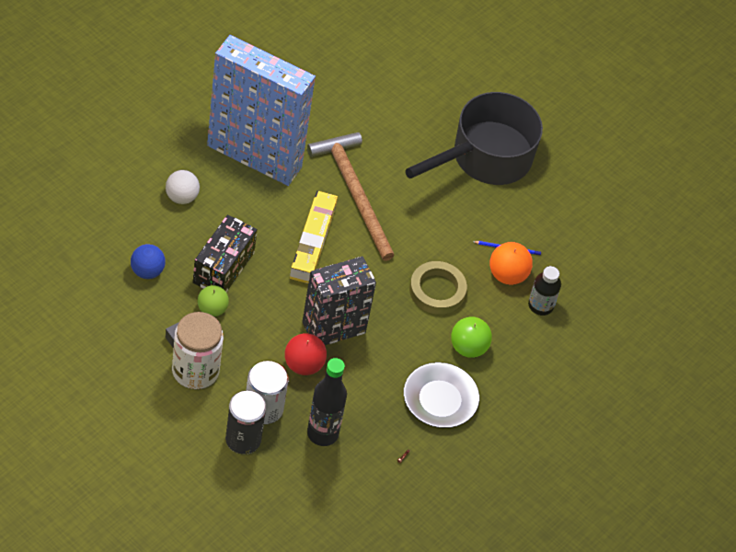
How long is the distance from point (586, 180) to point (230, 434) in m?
0.99

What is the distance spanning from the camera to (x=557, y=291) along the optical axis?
13.664 ft

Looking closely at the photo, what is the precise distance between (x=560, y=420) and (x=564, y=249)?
1.324ft

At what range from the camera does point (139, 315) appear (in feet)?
13.49

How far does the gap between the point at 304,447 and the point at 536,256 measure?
65.9 centimetres

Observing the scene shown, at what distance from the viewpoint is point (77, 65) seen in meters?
4.45

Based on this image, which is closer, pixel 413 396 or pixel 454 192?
pixel 413 396

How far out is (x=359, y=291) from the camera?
400.8 centimetres

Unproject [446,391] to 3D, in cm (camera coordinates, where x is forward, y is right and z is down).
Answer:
(408.8, 14.9, 21.9)

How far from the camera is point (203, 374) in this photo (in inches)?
157.02

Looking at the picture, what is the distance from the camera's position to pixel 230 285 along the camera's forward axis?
13.675ft

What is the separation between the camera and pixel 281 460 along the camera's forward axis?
13.006 feet

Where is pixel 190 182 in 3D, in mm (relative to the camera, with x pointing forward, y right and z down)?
(4230, -347, -183)

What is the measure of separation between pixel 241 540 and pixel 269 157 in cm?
83.1

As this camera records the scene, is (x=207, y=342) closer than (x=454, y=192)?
Yes

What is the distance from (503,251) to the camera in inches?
165.66

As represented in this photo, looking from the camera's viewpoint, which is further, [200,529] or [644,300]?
[644,300]
